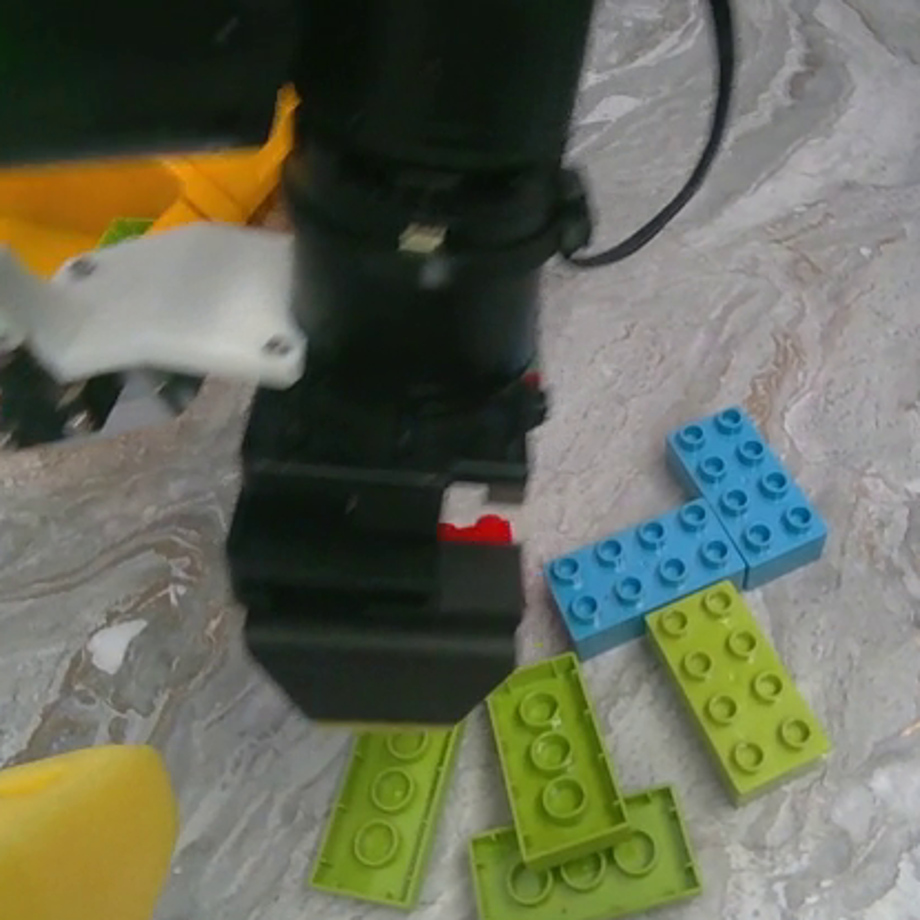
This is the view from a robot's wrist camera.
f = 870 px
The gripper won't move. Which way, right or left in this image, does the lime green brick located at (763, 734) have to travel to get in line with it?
left

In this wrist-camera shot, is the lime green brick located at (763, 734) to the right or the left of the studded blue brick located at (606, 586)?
right

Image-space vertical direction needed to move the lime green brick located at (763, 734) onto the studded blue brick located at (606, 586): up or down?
up

